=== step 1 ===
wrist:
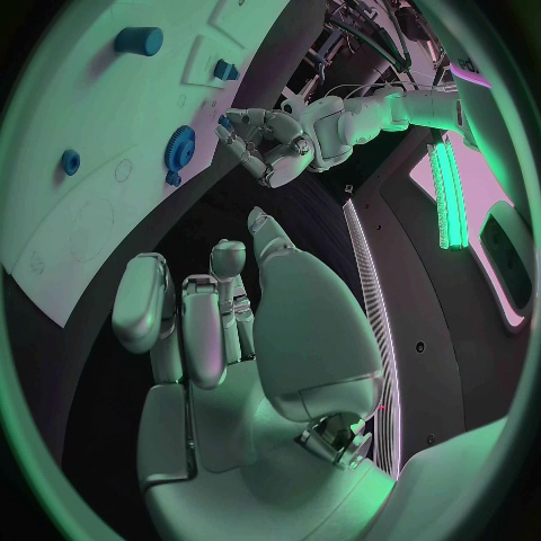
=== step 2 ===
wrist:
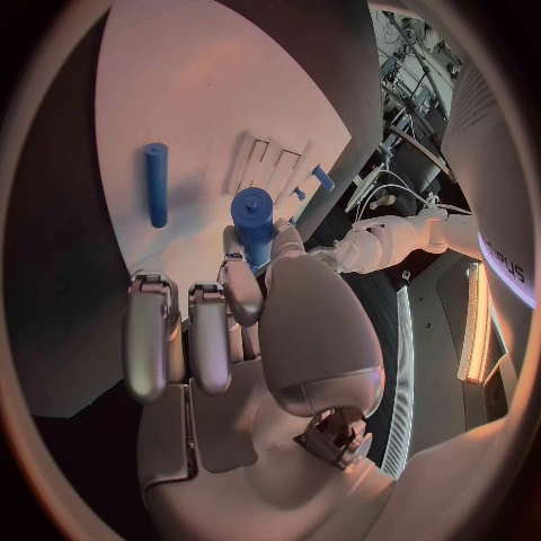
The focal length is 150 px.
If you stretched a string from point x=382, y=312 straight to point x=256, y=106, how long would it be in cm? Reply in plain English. Roughly 251.4 cm in a straight line.
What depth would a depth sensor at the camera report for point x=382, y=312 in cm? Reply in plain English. It's roughly 181.0 cm from the lens.
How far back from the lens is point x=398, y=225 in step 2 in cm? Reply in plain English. Somewhere near 31.7 cm.
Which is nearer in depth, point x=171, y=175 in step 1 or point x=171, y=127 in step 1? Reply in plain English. The closer one is point x=171, y=127 in step 1.
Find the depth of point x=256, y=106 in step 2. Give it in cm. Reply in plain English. The camera is 9.5 cm from point x=256, y=106 in step 2.
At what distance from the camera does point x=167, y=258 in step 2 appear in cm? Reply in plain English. About 14.8 cm.
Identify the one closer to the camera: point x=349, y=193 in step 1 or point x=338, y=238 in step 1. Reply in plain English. point x=338, y=238 in step 1
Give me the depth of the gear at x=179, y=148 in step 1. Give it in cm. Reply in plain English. I'd say 16.9 cm.
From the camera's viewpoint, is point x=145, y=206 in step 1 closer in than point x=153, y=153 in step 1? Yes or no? No.
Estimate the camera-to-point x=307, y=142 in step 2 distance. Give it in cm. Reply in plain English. 17.6 cm from the camera.
